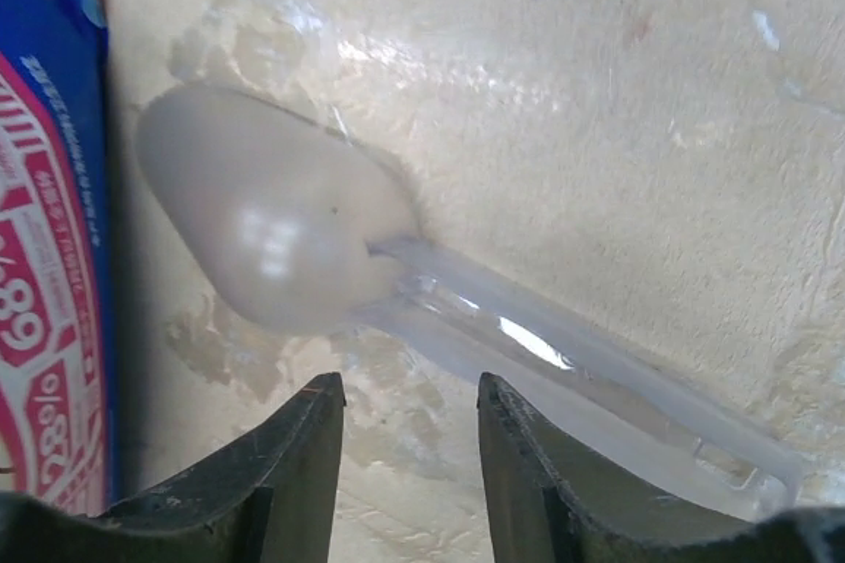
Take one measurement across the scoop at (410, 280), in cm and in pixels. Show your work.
True size ≈ 23.6 cm
Edge pixels: (138, 155), (799, 459)
Size in the image = √((799 - 138)² + (459 - 155)²) = 728 px
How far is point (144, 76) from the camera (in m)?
0.232
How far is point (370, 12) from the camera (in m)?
0.183
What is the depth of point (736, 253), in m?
0.151
